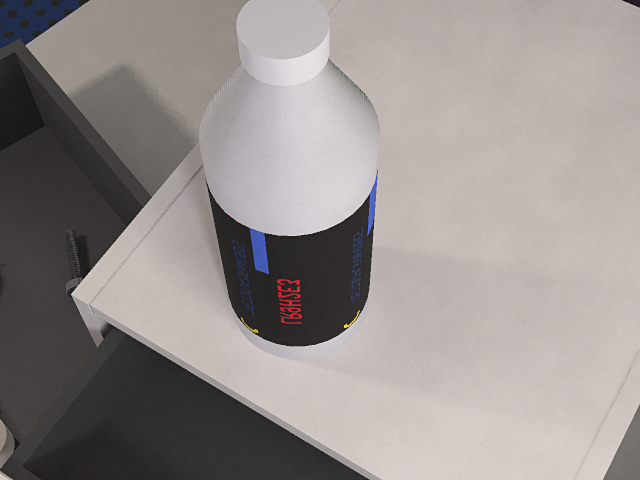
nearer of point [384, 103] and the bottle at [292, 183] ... The bottle at [292, 183].
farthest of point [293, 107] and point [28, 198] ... Point [28, 198].
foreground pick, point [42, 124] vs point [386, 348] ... Point [386, 348].
